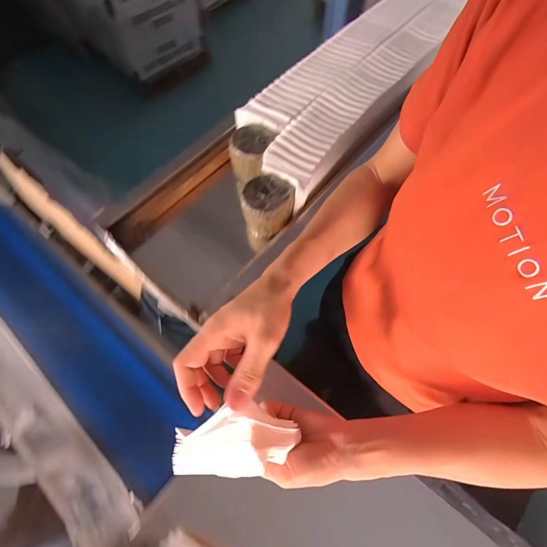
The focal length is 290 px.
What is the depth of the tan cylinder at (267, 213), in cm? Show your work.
Endpoints: (260, 174), (260, 251)
Actual size: about 13.5 cm
Apparent size = 251 - 174 = 77 px
Distance = focal length * actual size / apparent size = 290 * 13.5 / 77 = 50.8 cm
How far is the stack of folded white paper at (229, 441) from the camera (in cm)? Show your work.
Endpoints: (175, 440), (300, 440)
Actual size: about 12.7 cm
Apparent size = 300 - 175 = 125 px
Distance = focal length * actual size / apparent size = 290 * 12.7 / 125 = 29.5 cm
